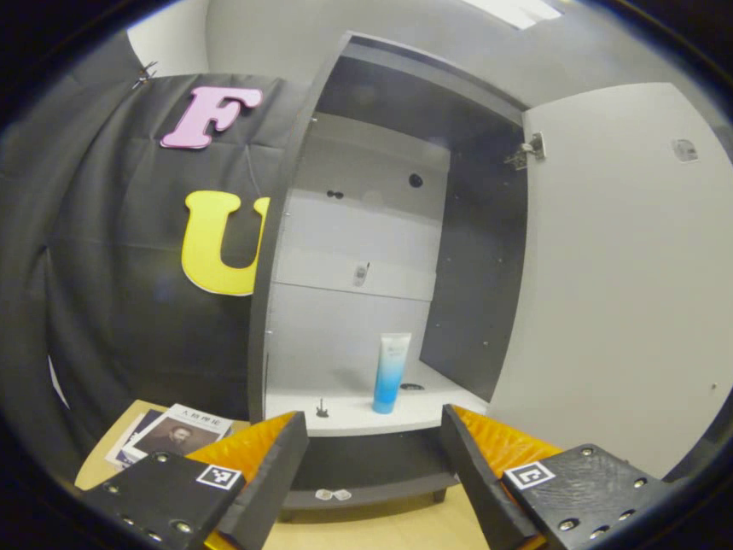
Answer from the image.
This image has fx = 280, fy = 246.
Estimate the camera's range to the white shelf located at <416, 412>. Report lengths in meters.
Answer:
0.356
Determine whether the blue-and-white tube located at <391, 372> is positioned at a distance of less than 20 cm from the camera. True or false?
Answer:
false
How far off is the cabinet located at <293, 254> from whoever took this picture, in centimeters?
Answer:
54.5
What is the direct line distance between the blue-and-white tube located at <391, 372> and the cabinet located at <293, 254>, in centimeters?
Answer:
33.6
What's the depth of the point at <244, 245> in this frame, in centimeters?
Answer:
70.1
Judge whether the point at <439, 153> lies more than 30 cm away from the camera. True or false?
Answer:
true
